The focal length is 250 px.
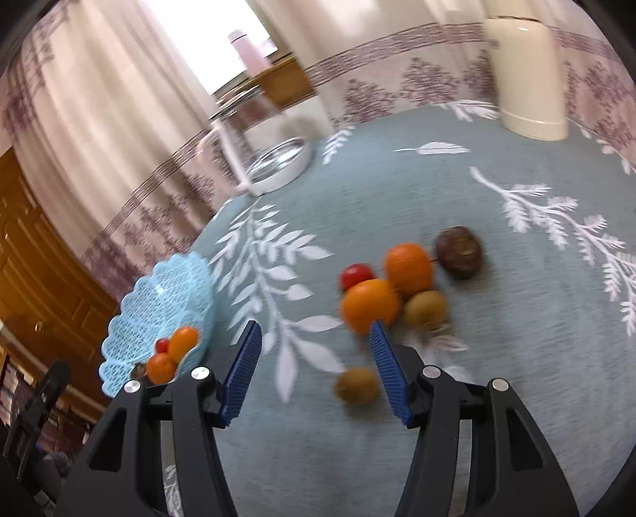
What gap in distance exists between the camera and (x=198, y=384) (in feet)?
0.215

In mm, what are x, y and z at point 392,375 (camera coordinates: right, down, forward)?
(27, 42, 78)

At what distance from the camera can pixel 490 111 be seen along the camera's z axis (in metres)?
0.299

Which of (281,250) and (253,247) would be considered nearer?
(281,250)

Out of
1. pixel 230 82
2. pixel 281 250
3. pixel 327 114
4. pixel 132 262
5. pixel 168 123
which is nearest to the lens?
pixel 281 250

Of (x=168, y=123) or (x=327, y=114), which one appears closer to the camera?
(x=327, y=114)

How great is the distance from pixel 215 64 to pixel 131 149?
41.0cm

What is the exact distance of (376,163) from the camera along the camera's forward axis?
1.072 feet

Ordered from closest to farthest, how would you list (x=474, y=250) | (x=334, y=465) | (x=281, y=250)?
(x=334, y=465), (x=474, y=250), (x=281, y=250)

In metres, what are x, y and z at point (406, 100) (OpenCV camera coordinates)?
(0.205, -0.365, 0.451)

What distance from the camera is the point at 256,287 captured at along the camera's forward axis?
10.70 inches

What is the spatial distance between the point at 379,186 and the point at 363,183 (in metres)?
0.028

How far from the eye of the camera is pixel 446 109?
35.7 centimetres

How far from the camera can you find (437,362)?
134 mm

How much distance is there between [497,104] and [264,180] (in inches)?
19.16

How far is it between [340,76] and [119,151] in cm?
75.2

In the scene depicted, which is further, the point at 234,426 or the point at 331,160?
the point at 331,160

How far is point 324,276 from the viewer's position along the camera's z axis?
0.768ft

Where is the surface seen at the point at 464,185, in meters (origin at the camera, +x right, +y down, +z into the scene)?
(0.156, -0.078, 0.219)

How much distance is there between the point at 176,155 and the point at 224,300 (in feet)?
1.925

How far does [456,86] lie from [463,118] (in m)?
0.146

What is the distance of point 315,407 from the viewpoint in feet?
0.496

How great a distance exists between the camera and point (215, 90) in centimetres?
64.8
